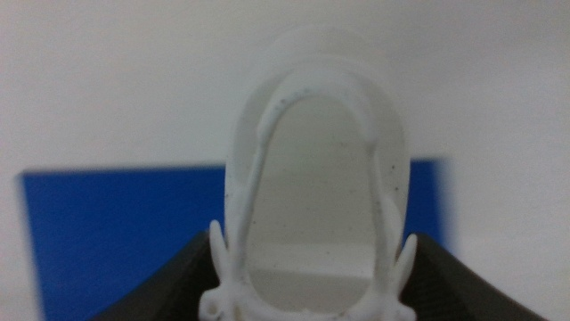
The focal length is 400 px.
Operator: Determine the distance from the sneaker at pixel x=317, y=178 to the point at x=280, y=101. Use cm.
Robot: 3.7 centimeters
Operator: What's the depth of the point at x=505, y=277 in this frame, in cm?
Robot: 17.7 centimeters
Operator: How far is the point at x=533, y=64 from where the picture was taken, in cm?
Robot: 17.3 centimeters
Operator: Depth to the sneaker at pixel x=317, y=178, please. Use cm.
Robot: 17.4 centimeters
